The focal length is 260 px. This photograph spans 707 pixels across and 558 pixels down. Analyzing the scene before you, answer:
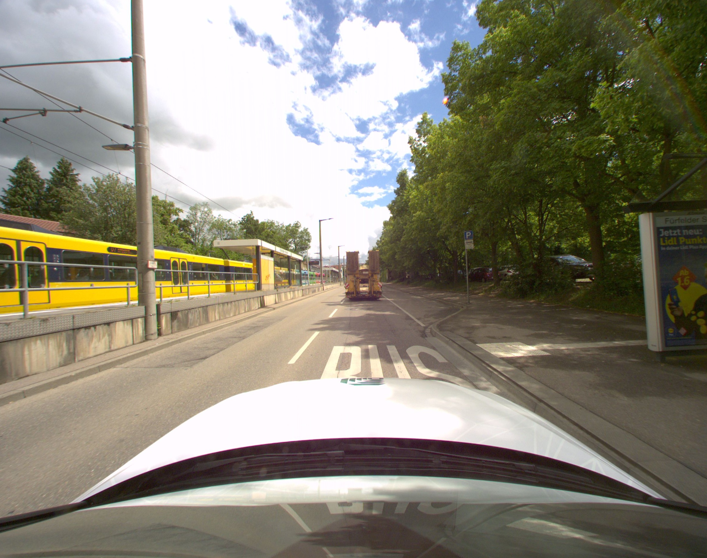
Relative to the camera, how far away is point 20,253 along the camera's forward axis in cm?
1019

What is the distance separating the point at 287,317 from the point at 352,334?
15.0ft

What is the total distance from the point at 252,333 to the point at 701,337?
923cm

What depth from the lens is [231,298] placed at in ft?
34.7

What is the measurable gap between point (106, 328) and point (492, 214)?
12902mm

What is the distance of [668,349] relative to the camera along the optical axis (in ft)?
12.5

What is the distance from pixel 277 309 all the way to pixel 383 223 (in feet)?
95.9

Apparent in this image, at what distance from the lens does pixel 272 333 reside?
25.3 ft

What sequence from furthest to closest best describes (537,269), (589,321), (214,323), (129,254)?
1. (537,269)
2. (129,254)
3. (214,323)
4. (589,321)

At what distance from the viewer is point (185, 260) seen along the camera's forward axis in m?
16.2

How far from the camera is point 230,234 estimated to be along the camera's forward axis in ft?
193

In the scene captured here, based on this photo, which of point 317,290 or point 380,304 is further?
point 317,290

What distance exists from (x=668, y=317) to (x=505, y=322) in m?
3.94

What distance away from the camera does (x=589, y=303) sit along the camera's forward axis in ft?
31.5

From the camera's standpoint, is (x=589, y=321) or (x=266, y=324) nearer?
(x=589, y=321)

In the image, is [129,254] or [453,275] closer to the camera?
[129,254]

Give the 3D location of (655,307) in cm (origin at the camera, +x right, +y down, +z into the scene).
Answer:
(432, 43, 384)

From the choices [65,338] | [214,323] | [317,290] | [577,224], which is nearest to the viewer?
[65,338]

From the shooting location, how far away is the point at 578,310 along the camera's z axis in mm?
9041

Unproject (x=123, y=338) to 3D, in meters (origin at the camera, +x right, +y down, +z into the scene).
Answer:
(-5.10, 1.31, 5.74)

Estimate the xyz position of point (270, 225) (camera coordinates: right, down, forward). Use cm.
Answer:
(-2113, -1240, 6392)

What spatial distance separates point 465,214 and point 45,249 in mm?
17359

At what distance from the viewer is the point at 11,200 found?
29.1 m
